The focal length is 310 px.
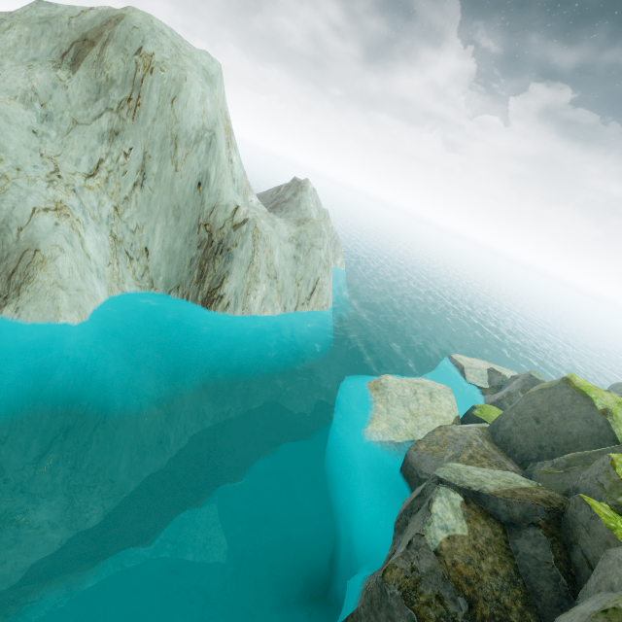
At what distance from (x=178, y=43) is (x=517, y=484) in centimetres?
2630

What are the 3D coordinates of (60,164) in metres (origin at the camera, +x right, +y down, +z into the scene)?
(-12.39, -7.24, 15.40)

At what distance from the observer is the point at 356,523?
12.6 m

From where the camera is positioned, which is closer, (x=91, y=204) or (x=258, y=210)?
(x=91, y=204)

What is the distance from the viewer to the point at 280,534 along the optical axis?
45.1 feet

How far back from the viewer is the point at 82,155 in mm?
16031

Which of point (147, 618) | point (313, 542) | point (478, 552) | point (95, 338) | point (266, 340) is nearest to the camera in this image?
point (478, 552)

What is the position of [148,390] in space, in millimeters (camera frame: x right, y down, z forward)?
(-9070, 4413, 17328)

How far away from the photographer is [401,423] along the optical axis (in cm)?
1730

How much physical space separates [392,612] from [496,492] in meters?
4.21

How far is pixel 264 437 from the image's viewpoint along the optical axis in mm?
22328

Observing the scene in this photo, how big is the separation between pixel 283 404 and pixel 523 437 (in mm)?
15723

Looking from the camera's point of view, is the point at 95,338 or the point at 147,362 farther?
the point at 147,362

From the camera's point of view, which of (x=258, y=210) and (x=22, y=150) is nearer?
(x=22, y=150)

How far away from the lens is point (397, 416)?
58.0 ft

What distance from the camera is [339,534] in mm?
14180

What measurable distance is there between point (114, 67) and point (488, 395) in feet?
104

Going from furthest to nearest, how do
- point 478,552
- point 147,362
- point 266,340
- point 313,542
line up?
1. point 266,340
2. point 147,362
3. point 313,542
4. point 478,552

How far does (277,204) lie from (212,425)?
77.3 ft

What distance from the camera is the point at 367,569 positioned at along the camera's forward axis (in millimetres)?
11062

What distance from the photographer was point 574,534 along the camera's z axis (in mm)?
7379

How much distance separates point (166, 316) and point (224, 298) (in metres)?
3.79

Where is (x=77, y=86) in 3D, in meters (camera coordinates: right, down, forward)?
(-11.95, -11.50, 15.90)
